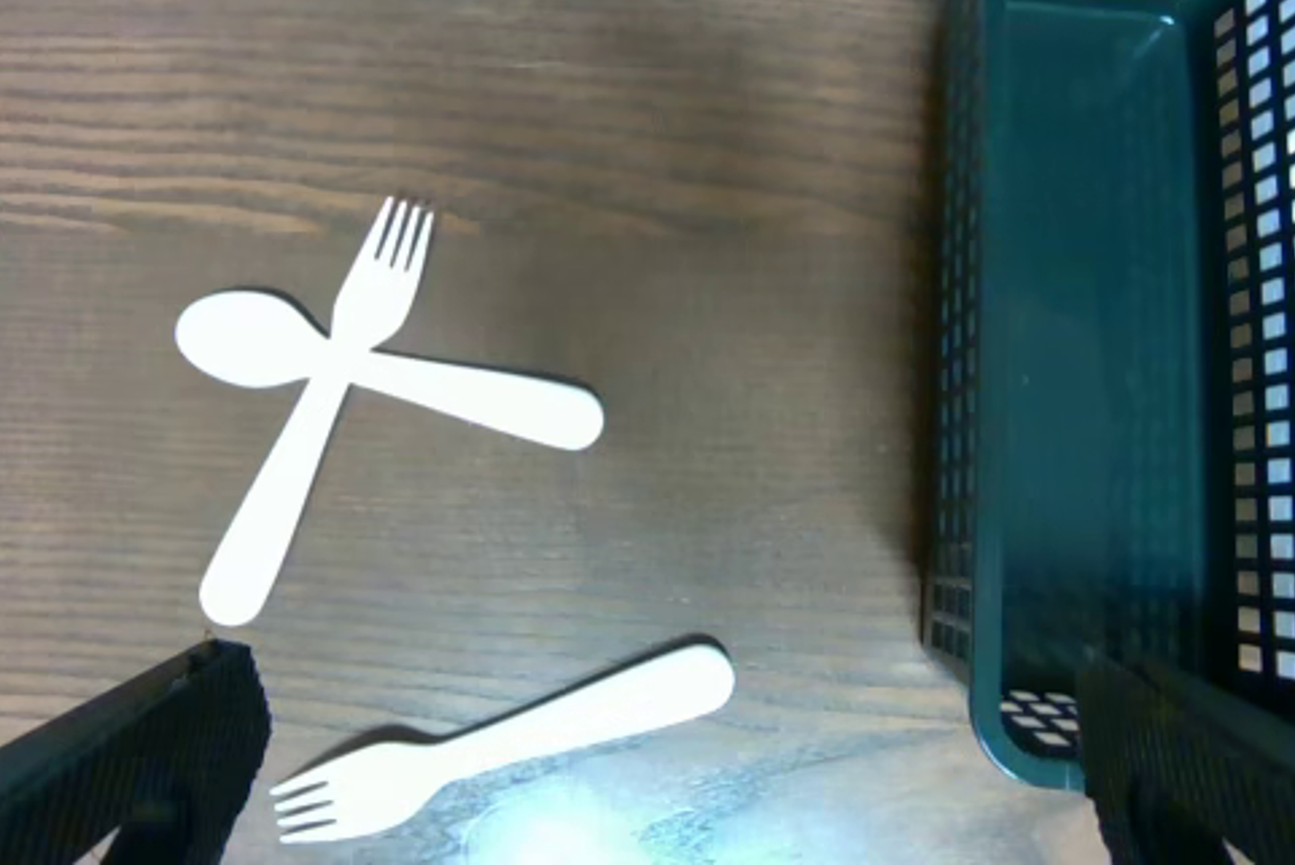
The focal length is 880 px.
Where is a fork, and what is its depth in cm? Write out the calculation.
Location: (372, 303)
Edge pixels: (215, 622), (421, 206)
Apparent span = sqrt((421 - 215)**2 + (622 - 206)**2) = 464 px
Actual span ~ 16.6 cm
Depth = focal length * actual span / apparent span = 880 * 16.6 / 464 = 31.5 cm
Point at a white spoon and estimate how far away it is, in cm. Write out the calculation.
Location: (254, 343)
Edge pixels: (178, 320), (601, 426)
Apparent span = sqrt((601 - 178)**2 + (426 - 320)**2) = 436 px
Actual span ~ 16.2 cm
Depth = focal length * actual span / apparent span = 880 * 16.2 / 436 = 32.7 cm
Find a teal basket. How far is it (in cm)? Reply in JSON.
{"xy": [1194, 510], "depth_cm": 31.8}
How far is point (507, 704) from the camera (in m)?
0.30
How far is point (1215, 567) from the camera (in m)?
0.31
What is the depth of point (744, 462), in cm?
31.9
